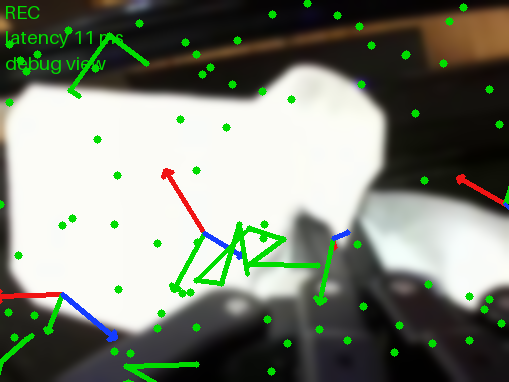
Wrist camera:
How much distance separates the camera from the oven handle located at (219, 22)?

0.262 meters

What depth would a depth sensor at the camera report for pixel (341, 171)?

0.163 meters

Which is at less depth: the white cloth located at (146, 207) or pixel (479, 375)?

pixel (479, 375)

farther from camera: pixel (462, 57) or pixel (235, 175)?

pixel (462, 57)

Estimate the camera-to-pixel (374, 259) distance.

0.147 meters

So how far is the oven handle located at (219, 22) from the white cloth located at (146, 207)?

0.119 meters

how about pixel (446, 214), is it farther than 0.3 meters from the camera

no

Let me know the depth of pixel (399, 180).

0.182 meters

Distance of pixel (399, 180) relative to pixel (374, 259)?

0.042 meters

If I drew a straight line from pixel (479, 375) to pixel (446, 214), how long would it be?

0.078 meters

